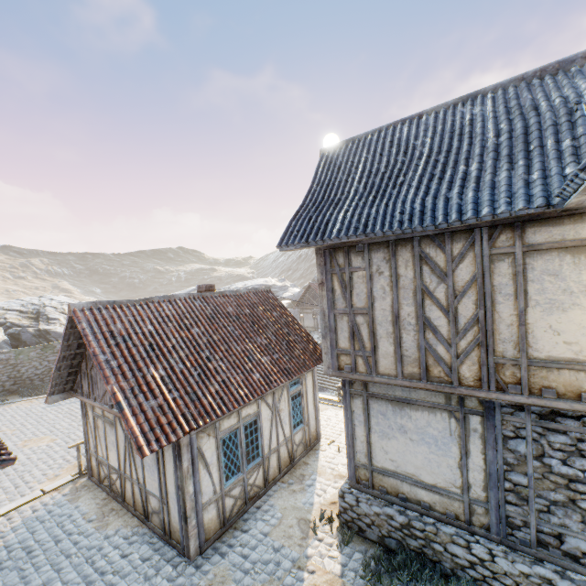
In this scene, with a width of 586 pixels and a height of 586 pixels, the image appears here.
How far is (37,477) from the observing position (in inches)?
407

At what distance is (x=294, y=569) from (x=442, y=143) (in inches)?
381

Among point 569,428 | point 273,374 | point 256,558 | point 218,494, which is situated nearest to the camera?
point 569,428

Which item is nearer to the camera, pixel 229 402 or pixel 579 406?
pixel 579 406

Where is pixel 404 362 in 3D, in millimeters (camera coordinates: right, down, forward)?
(2189, 1360, 5766)

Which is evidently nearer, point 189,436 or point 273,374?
point 189,436

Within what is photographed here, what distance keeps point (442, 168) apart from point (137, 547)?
11102mm

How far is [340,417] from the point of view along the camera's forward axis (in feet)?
42.9

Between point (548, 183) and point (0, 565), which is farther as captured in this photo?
point (0, 565)

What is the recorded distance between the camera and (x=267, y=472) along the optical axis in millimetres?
8828

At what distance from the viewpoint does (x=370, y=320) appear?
6062mm

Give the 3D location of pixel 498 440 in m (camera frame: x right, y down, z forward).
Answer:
(3.80, 2.73, 5.41)

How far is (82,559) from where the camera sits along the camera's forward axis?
696cm

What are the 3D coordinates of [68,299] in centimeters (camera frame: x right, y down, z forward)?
(-2721, 83, 3547)

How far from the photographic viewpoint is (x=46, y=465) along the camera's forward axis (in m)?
11.0

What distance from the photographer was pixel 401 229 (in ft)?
16.8

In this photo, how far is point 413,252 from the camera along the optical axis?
18.1 feet

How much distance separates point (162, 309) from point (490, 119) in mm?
9450

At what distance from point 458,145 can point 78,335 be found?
10485 mm

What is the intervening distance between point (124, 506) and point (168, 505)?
250 centimetres

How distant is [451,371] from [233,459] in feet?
19.4

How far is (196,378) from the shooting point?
7781 mm

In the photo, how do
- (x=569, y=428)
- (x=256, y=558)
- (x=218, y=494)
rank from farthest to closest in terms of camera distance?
(x=218, y=494) → (x=256, y=558) → (x=569, y=428)
